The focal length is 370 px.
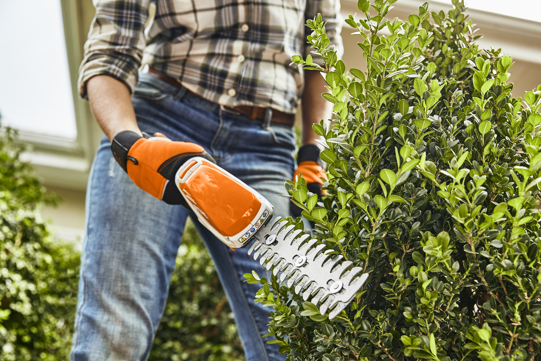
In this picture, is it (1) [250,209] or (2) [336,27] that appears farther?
(2) [336,27]

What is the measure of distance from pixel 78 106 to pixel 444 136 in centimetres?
304

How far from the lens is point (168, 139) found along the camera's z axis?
780 millimetres

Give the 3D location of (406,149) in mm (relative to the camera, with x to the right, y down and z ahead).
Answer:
(142, -33, 389)

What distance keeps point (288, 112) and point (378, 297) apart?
2.38 feet

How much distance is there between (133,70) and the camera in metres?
0.95

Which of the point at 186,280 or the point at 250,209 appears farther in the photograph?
the point at 186,280

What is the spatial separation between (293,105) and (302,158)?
0.18 metres

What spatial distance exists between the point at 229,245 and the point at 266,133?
47 cm

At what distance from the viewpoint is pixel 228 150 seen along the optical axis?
102 cm

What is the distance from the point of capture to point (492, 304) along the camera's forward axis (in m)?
0.39

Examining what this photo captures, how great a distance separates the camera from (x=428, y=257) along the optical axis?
398mm

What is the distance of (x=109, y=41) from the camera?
0.95m

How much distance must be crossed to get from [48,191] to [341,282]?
375cm

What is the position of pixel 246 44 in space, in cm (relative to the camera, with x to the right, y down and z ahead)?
(-7, -38, 104)

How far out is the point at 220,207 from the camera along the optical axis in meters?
0.62

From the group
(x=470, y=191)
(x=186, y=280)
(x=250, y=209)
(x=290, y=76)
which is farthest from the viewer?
(x=186, y=280)

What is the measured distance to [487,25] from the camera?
1577 millimetres

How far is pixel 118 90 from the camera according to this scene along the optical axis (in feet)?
2.98

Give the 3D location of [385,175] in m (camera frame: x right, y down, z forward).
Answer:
(0.12, -0.01, 0.40)

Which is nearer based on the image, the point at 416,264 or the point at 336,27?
the point at 416,264

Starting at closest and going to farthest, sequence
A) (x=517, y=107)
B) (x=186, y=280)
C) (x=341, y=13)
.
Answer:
1. (x=517, y=107)
2. (x=341, y=13)
3. (x=186, y=280)

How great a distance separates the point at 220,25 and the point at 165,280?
696mm
